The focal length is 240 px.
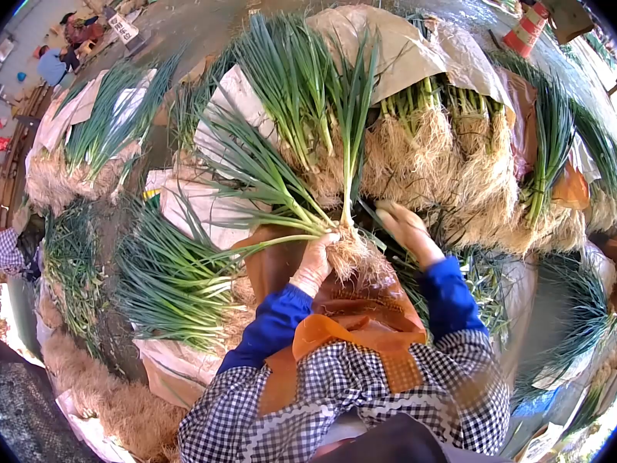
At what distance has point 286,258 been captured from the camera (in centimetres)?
56.7

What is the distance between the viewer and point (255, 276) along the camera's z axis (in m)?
0.587

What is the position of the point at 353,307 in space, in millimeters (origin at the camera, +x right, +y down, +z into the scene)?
(103, 172, 514)

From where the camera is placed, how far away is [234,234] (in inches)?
36.79

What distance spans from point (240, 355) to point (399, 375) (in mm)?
282

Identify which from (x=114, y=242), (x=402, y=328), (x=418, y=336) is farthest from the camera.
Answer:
(x=114, y=242)

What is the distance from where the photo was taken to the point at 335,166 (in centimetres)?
53.8

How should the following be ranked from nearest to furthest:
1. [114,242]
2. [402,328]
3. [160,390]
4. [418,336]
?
[418,336] → [402,328] → [160,390] → [114,242]

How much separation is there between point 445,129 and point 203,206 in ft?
2.971

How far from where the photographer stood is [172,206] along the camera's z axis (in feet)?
3.209

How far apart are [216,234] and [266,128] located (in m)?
0.517

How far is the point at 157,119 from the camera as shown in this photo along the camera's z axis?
3.554 ft

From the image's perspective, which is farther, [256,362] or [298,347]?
[256,362]

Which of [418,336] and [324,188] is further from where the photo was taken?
[324,188]

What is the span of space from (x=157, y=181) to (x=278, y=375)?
3.874 ft

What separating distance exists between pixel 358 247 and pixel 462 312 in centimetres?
25.4

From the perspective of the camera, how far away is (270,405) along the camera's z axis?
0.219 meters

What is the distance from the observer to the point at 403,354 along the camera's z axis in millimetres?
270

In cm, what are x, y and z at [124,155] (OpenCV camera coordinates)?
(-113.6, -48.0, 108.3)

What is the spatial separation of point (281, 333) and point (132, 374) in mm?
1398

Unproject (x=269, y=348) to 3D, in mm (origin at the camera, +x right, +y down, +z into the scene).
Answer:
(-70, 211, 386)

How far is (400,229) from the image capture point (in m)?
0.458

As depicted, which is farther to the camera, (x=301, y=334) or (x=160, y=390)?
(x=160, y=390)
